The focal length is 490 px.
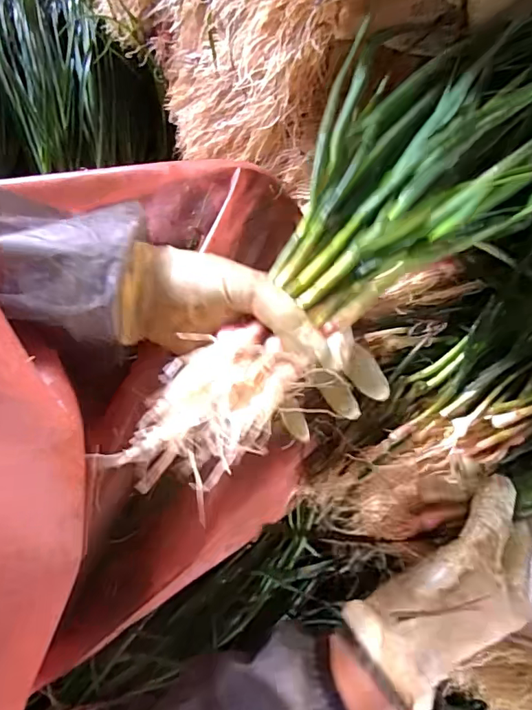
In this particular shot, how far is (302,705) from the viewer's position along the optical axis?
29.9 cm

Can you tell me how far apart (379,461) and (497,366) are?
0.121m

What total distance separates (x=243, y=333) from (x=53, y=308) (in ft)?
0.370

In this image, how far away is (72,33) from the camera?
616 mm

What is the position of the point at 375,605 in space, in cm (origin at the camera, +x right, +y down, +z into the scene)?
(6.2, 14.5, 33.7)

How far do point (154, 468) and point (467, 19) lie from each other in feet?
1.491

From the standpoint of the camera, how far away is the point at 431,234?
1.021 ft

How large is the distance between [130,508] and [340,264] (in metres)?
0.244

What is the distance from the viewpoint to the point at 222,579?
62.4 cm

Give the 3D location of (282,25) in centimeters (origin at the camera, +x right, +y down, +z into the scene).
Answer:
(1.4, -30.1, 40.9)

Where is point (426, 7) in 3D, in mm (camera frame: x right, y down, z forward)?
(137, -303, 401)

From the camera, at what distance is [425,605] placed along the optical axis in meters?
0.317

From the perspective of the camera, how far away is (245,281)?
0.284 metres

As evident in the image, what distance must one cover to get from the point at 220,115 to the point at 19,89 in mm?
306

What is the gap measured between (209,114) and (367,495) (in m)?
0.433

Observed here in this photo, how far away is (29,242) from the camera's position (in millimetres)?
274

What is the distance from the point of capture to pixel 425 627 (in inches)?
12.22

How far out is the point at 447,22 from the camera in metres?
0.416
